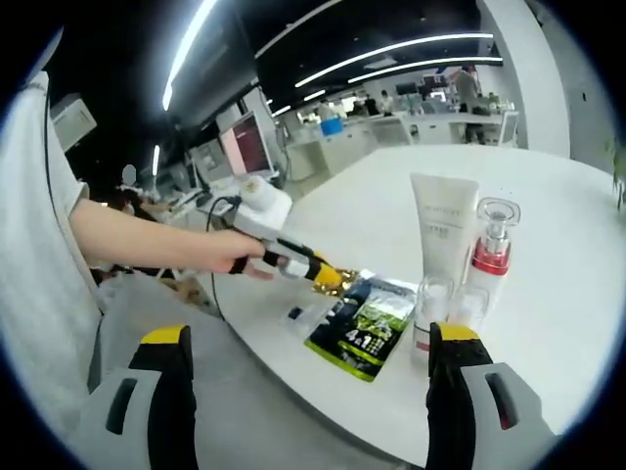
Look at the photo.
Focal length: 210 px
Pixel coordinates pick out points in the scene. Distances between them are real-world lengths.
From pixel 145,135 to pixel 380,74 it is 5.04 meters.
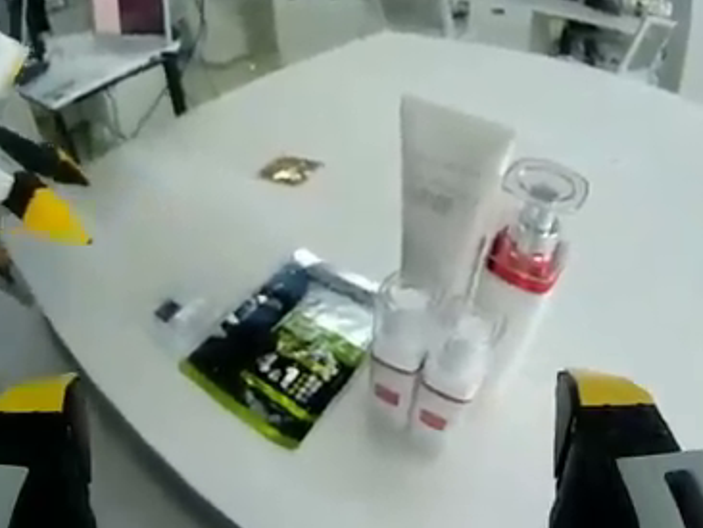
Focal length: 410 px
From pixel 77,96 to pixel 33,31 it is 0.99 meters.
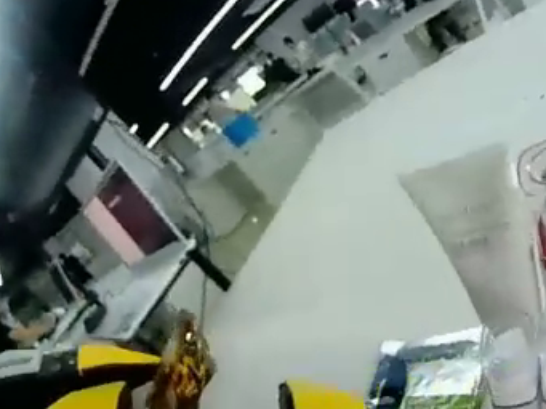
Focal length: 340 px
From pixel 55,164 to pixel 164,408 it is 0.70 meters.
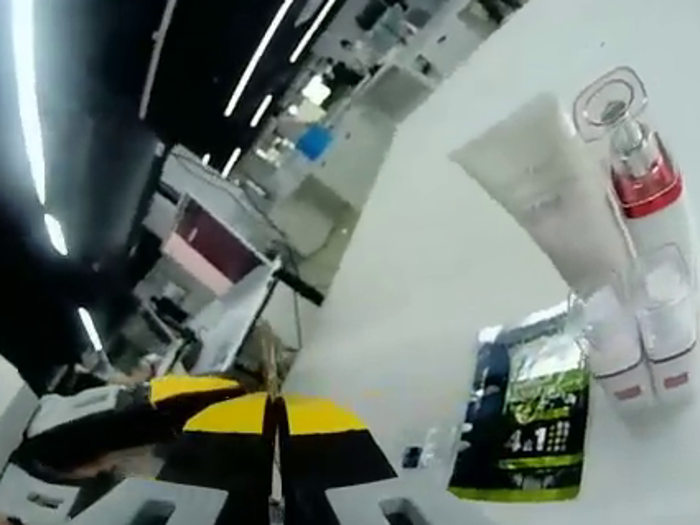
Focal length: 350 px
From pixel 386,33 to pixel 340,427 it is 5.04 meters.
